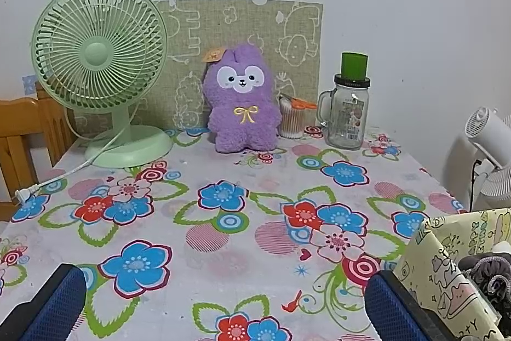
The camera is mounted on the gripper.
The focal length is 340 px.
How wide is the purple plush toy where the fingers would close on it (m)?
0.12 m

If you measured straight from the yellow cartoon-print box at 428,268 to the green desk fan at 99,44 with a ruler, what would you get (m)?
0.48 m

How far is the green desk fan from where the picture was taken (m)?
0.44 m

